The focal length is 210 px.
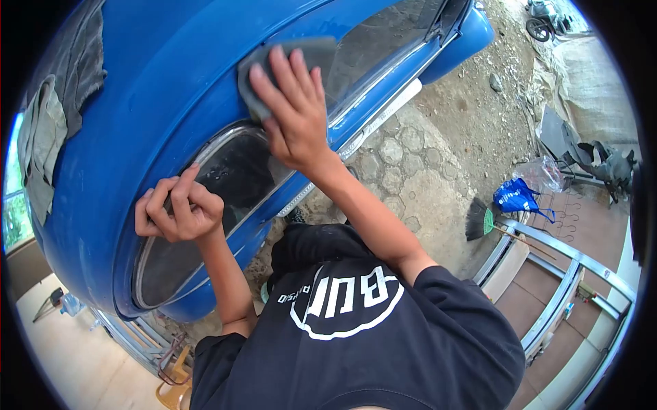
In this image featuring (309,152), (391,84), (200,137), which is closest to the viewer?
(200,137)

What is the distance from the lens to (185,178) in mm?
170

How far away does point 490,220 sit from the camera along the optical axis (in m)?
1.40

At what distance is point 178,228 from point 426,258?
34.9cm

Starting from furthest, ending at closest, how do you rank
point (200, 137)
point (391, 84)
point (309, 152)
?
point (391, 84) > point (309, 152) > point (200, 137)

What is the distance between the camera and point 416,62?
508 mm

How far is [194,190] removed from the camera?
180mm

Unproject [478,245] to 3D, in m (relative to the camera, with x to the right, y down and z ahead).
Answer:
(1.362, 0.289, 1.505)

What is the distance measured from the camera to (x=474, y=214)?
1476mm

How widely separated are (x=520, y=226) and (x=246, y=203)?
2.00 meters

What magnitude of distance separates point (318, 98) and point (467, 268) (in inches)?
76.72

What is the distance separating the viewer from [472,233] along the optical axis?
1.49 m

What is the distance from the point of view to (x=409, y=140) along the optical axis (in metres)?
1.35

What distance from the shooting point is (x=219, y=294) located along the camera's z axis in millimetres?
310

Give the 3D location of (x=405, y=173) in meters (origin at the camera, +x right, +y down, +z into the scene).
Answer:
(0.562, -0.280, 1.404)

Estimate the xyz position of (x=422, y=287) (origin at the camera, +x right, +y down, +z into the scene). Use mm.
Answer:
(130, 100, 251)

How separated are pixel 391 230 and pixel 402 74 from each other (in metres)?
0.51

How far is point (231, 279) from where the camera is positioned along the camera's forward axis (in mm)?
299

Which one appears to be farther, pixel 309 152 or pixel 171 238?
pixel 309 152

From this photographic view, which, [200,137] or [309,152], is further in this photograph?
[309,152]

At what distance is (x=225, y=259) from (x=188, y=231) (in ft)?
0.35

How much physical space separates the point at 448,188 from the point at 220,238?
64.70 inches
